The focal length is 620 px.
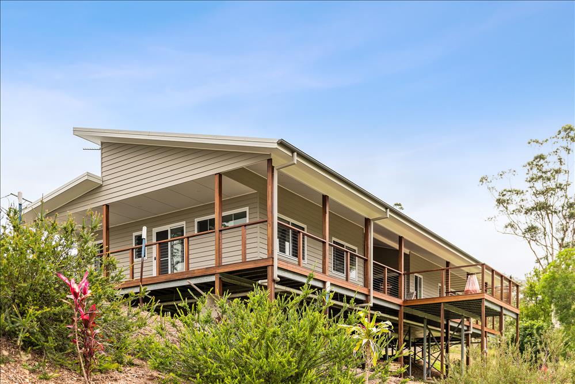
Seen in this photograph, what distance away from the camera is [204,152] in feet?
52.8

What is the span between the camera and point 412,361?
26953mm

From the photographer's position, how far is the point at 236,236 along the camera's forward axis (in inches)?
711

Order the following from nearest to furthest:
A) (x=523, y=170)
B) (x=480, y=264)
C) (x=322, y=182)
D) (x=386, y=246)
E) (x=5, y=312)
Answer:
(x=5, y=312), (x=322, y=182), (x=480, y=264), (x=386, y=246), (x=523, y=170)

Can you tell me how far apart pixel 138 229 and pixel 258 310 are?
40.9 feet

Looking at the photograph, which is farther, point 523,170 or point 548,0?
point 523,170

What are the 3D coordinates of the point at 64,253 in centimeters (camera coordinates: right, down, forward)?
(-344, 94, 959)

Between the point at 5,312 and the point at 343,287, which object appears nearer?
the point at 5,312

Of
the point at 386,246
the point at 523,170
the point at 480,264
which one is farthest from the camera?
the point at 523,170

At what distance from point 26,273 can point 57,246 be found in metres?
0.68

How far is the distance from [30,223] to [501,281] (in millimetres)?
16677

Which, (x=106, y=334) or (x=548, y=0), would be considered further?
(x=548, y=0)

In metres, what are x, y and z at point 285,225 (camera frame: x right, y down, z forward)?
(-0.06, 0.81, 15.12)

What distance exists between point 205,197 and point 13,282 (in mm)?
9933

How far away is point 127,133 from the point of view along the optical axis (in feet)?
58.1

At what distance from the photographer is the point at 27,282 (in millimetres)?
8883

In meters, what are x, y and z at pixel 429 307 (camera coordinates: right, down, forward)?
(4.85, 3.93, 21.19)

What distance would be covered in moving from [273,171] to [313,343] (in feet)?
21.2

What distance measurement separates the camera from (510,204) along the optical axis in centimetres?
4266

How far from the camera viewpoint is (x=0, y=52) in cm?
1385

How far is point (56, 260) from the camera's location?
30.8 feet

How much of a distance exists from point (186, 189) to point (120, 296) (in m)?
7.85

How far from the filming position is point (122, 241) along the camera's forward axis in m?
21.4
